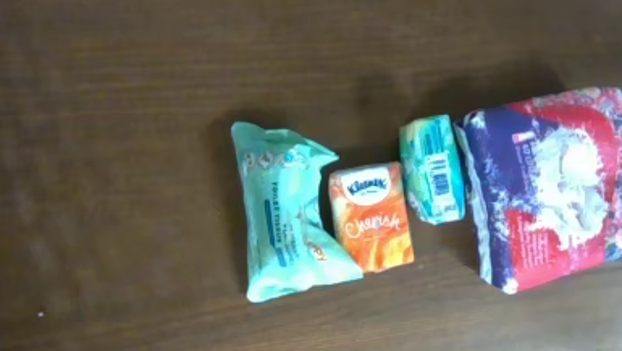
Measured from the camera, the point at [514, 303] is 41 cm away.
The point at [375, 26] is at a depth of 41 cm.
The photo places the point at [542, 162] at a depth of 35 cm.
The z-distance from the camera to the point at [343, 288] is 40 cm.
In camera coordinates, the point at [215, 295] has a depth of 40 cm.
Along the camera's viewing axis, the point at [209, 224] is 40 cm out.
